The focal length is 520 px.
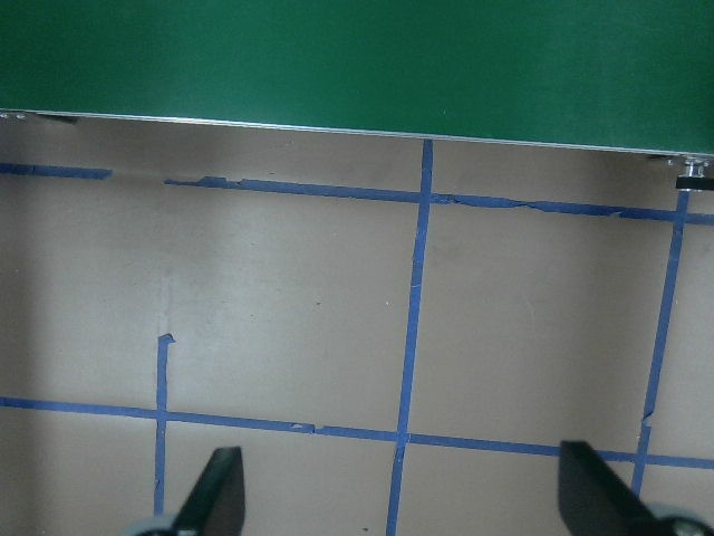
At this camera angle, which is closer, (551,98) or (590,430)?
(551,98)

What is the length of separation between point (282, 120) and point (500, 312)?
268mm

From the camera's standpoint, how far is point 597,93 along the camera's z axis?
1.322ft

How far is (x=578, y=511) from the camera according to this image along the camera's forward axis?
0.132 metres

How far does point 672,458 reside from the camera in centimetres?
50.9

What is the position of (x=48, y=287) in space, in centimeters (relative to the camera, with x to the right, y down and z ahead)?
(-31.2, 2.0, 51.4)

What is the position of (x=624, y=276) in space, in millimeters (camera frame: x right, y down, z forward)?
(249, 8, 488)

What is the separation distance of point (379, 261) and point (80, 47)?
309 millimetres

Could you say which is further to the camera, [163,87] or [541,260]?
[541,260]

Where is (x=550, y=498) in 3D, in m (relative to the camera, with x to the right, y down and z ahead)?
(0.191, 0.233, 0.520)

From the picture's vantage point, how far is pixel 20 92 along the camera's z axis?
1.365ft

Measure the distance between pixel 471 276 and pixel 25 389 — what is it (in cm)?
46.8

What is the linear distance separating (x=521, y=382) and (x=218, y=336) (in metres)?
0.303

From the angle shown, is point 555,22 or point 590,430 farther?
point 590,430

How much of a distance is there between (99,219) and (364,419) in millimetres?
326

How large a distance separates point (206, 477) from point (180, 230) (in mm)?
409

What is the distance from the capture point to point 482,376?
50.7cm

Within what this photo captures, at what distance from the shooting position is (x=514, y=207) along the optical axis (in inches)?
19.06

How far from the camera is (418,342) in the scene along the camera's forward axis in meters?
0.505

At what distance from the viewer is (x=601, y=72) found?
40.1cm

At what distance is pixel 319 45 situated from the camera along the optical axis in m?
0.406
